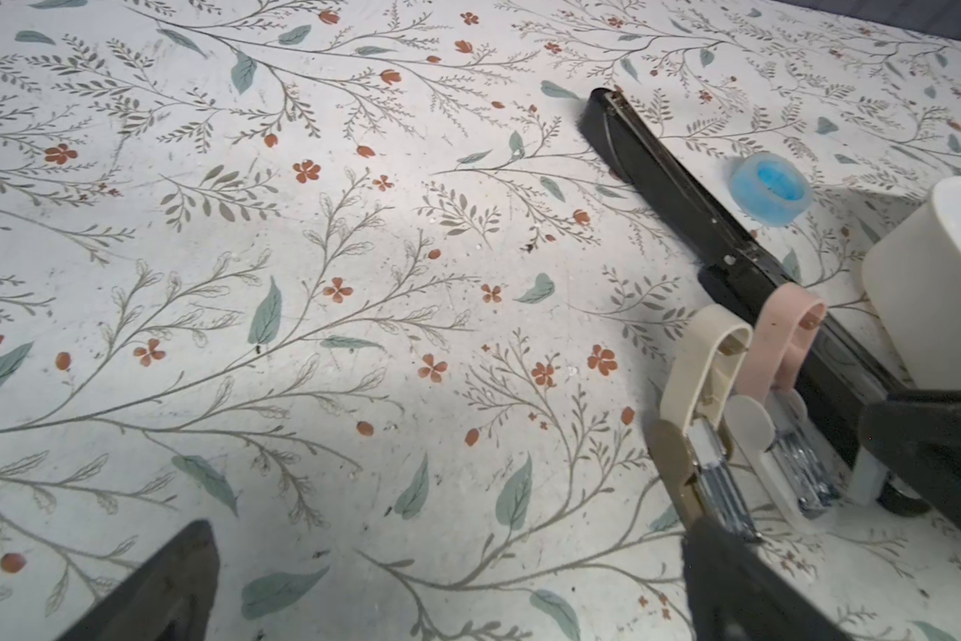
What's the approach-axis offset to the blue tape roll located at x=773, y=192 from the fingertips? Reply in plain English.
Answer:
Along where the gripper points, the separation between its tips and the blue tape roll located at x=773, y=192 is 25.3 cm.
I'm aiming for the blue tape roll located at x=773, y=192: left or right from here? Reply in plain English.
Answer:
The blue tape roll located at x=773, y=192 lies to the gripper's right.
